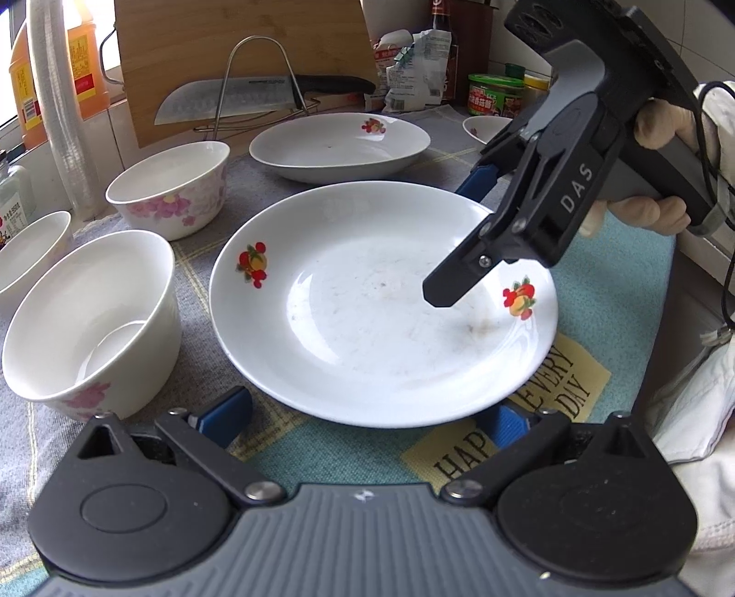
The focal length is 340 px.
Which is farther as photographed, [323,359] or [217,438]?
[323,359]

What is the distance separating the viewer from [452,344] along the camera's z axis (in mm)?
169

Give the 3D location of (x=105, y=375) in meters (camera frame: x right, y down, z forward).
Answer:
(-0.096, 0.025, 0.100)

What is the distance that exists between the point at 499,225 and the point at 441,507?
4.12 inches

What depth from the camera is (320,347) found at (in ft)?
0.55

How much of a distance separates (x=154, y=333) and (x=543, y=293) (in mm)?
181

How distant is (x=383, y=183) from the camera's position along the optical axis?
0.23 meters

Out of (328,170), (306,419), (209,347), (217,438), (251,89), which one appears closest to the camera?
(217,438)

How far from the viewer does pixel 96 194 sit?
0.944 feet

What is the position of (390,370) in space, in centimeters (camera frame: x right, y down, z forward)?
(1.3, 2.9, 15.8)

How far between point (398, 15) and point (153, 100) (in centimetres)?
46.4

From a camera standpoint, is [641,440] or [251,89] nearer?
[641,440]

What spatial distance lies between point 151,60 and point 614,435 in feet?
1.55

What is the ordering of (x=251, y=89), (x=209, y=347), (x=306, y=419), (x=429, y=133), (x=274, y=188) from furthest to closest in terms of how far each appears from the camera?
(x=429, y=133)
(x=251, y=89)
(x=274, y=188)
(x=209, y=347)
(x=306, y=419)

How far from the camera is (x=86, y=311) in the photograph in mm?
152

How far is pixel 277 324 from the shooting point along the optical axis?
0.568 ft

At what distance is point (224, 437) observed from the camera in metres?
0.11

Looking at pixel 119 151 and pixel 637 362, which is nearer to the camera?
pixel 637 362

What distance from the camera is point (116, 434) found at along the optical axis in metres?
0.07

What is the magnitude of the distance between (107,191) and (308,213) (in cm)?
16.9

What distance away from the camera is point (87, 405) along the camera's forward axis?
0.332 ft

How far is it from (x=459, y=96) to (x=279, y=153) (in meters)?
0.43

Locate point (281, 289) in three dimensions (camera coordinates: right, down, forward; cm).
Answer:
(-4.7, -1.2, 19.3)
